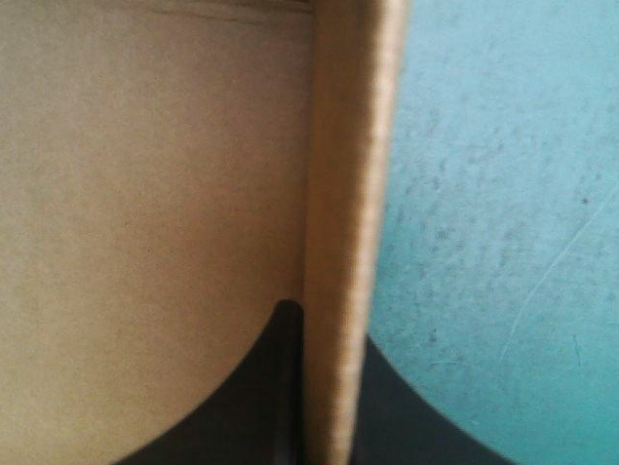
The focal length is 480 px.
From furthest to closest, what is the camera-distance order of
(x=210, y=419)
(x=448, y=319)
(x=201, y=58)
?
(x=448, y=319)
(x=201, y=58)
(x=210, y=419)

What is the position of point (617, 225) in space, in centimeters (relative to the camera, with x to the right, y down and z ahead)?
(11.2, -0.3, 17.7)

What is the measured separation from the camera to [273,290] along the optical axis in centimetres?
17.3

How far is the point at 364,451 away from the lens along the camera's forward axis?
0.064 m

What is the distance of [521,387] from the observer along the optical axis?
7.45 inches

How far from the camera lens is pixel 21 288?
0.570 ft

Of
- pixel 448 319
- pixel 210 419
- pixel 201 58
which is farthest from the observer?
pixel 448 319

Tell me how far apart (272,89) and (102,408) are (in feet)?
0.436

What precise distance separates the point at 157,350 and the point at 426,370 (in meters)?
0.101

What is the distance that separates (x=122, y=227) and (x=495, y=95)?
0.138 meters

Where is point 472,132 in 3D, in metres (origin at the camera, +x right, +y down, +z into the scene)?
(0.058, -0.036, 0.170)

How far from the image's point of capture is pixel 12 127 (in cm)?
16.1

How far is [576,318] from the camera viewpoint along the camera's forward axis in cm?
18.4

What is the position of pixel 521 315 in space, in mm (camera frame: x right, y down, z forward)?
(79, 31, 184)

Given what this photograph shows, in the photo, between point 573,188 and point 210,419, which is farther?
point 573,188

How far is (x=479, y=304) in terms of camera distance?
18.3cm

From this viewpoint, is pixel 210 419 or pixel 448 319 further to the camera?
pixel 448 319

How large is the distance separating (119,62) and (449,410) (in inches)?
6.84

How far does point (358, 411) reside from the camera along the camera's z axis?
0.075 metres

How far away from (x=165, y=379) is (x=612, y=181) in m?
0.177

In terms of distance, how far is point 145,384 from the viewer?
18.1 cm

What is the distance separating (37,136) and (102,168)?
2.4 centimetres

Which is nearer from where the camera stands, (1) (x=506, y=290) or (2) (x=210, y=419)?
(2) (x=210, y=419)
